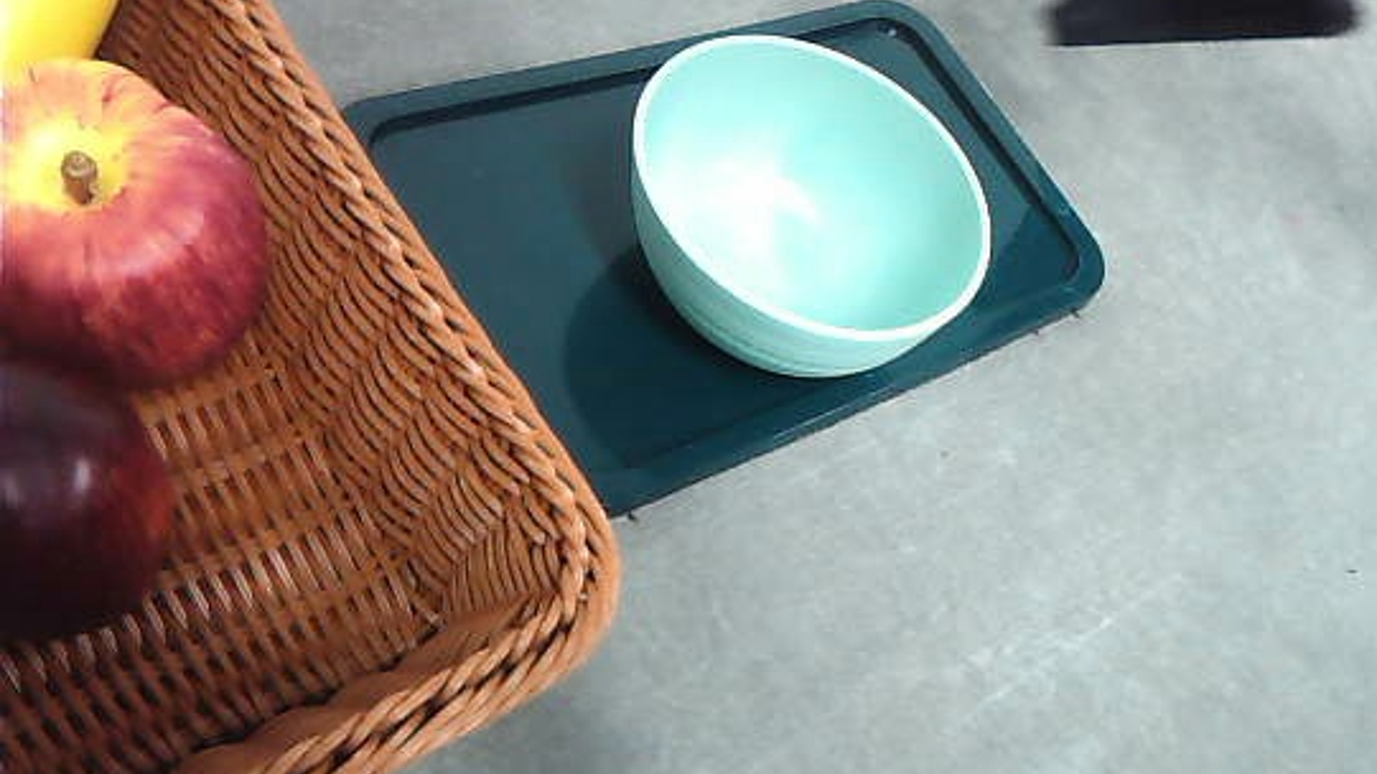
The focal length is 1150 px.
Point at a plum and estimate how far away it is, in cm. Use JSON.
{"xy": [72, 497], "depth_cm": 24.0}
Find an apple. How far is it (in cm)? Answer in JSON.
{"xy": [128, 220], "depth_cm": 26.0}
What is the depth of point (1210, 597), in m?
0.434
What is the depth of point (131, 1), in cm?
33.3
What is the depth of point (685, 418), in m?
0.381
